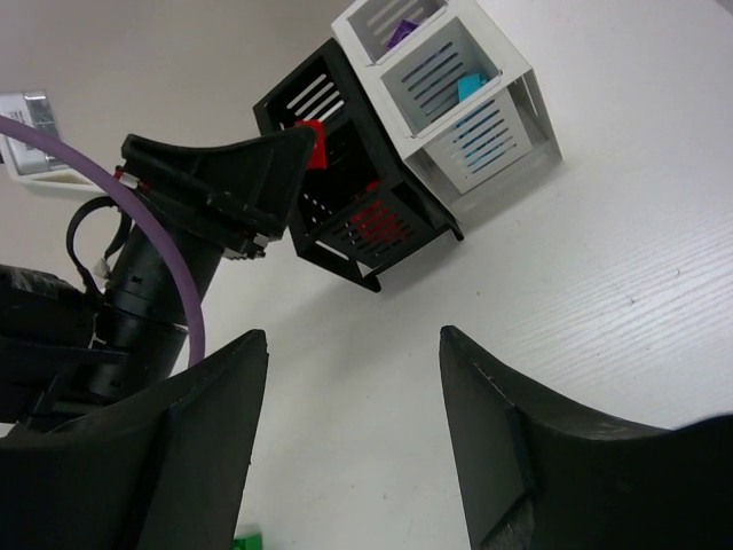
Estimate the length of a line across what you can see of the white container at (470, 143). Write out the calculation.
Real span ≈ 10.5 cm
Edges: (384, 125), (511, 44)
Apparent span = sqrt((511 - 384)^2 + (125 - 44)^2) = 151 px
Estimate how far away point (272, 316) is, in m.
0.54
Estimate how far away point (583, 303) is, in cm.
36.5
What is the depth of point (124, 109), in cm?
53.3
